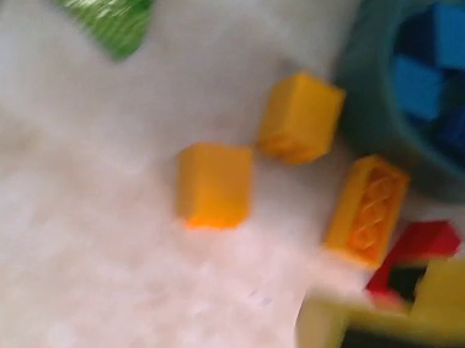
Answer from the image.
After turning the image 90 degrees clockwise, is the orange brick seen at (215,171) below or above the blue brick seen at (417,84)?
(1) above (2) below
1

Which way, left or right, would the orange brick seen at (215,171) travel in the picture if someone kicked it straight away from the blue brick seen at (417,84)?
(1) left (2) right
1

